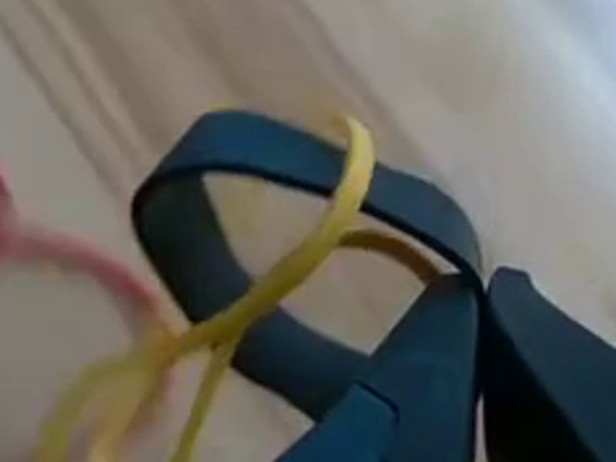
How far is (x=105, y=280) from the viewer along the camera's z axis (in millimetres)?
166

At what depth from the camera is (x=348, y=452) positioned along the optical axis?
6.3 centimetres

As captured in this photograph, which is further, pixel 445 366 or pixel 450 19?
pixel 450 19

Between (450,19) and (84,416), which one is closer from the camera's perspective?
(84,416)

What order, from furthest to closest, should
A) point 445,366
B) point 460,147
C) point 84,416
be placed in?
point 460,147 > point 84,416 > point 445,366

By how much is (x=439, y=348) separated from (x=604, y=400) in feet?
0.05

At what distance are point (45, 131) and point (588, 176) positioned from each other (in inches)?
5.03

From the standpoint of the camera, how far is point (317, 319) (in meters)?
0.18

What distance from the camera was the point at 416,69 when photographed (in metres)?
0.20

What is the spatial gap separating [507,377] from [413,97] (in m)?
0.12

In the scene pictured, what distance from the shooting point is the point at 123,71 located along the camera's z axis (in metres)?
0.18

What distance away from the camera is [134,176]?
17.2 cm

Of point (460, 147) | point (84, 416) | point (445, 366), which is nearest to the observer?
point (445, 366)

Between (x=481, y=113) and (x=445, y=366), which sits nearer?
(x=445, y=366)

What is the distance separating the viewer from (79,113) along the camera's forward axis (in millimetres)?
171

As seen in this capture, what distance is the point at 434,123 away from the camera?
19.7cm

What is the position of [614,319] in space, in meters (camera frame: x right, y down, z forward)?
(0.075, 0.022, 0.201)

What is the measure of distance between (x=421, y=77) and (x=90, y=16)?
0.07m

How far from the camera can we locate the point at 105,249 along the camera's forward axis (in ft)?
0.55

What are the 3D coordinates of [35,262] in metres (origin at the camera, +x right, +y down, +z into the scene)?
(-0.049, 0.005, 0.163)

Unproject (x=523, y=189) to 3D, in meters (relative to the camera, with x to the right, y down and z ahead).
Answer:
(0.053, -0.010, 0.201)

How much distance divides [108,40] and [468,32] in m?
0.09

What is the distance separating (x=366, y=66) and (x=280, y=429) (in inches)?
3.25
